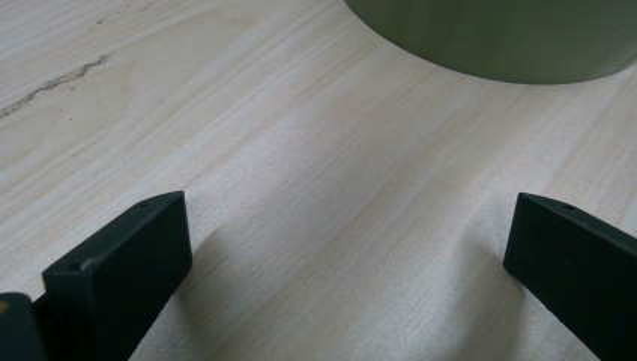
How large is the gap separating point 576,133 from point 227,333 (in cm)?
13.5

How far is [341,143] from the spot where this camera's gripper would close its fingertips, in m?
0.02

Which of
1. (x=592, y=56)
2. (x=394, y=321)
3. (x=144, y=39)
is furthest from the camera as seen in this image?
(x=144, y=39)

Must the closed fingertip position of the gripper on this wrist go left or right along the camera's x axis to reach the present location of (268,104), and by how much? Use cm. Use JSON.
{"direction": "left", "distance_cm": 2.9}

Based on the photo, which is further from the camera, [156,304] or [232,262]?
[232,262]

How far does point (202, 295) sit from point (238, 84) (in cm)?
7.8

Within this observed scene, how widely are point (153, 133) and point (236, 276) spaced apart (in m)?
0.06

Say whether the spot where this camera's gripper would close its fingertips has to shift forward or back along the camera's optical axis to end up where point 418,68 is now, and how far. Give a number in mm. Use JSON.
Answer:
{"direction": "forward", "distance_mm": 18}

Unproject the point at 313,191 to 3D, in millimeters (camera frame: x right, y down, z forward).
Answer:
(-1, 4, 106)

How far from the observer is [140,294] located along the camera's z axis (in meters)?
0.06

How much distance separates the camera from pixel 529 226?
7.8 cm

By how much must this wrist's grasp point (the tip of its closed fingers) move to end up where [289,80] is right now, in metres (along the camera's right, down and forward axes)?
(-0.022, -0.046, 0.015)

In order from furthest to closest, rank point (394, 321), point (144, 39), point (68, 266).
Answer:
point (144, 39) → point (394, 321) → point (68, 266)

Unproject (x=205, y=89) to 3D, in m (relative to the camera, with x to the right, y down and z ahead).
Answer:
(-0.043, -0.035, 0.125)

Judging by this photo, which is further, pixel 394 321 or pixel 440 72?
pixel 440 72

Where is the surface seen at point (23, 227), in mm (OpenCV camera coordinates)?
(-91, 15, 100)

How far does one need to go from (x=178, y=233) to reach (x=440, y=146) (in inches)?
3.48

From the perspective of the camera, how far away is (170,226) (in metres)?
0.07

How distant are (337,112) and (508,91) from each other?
68 millimetres

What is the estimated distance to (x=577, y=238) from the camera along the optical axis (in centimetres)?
6.6

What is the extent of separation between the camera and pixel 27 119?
119mm

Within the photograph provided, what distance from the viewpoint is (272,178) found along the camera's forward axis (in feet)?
0.35

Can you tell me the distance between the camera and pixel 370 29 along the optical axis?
0.14m

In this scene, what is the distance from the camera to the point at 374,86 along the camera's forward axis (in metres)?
0.13

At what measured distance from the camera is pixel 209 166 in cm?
11.0

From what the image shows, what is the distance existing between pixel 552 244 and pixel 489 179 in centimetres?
3.9

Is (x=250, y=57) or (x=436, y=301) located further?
(x=250, y=57)
